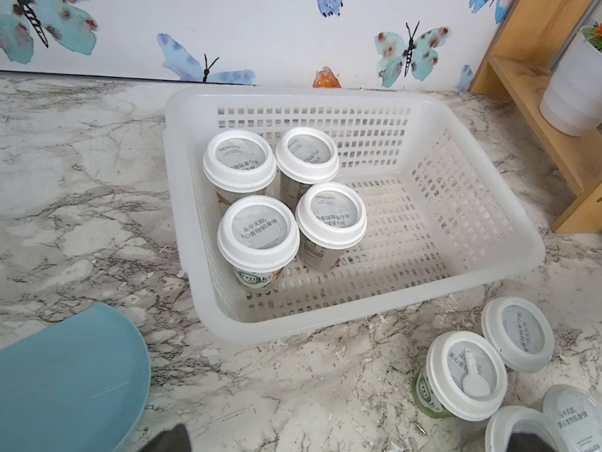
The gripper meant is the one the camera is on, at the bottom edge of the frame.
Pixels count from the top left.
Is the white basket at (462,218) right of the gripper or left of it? right
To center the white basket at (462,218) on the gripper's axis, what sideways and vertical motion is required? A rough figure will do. 0.14 meters to the right, 0.07 meters down
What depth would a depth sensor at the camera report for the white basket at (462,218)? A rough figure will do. 0.42 meters
